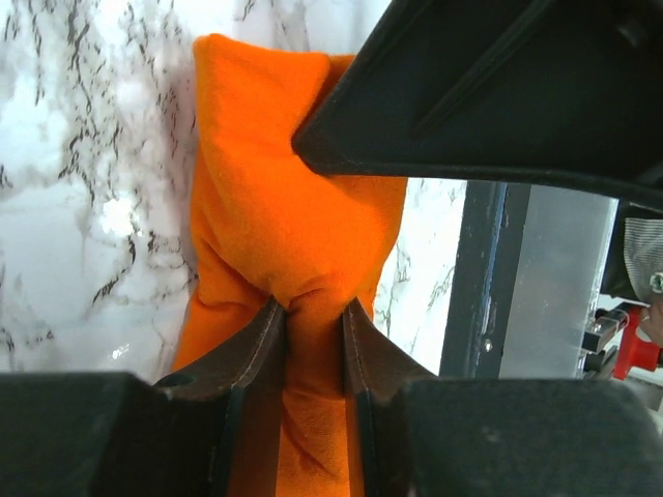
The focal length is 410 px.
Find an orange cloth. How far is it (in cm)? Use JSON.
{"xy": [295, 235], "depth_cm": 12.1}
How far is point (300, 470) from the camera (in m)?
0.138
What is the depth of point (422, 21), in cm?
9.3
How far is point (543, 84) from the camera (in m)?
0.087
